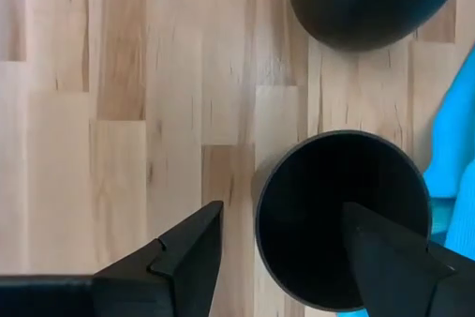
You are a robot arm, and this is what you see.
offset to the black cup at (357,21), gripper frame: 48 mm right, 74 mm up, 103 mm forward.
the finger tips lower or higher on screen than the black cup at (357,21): Lower.
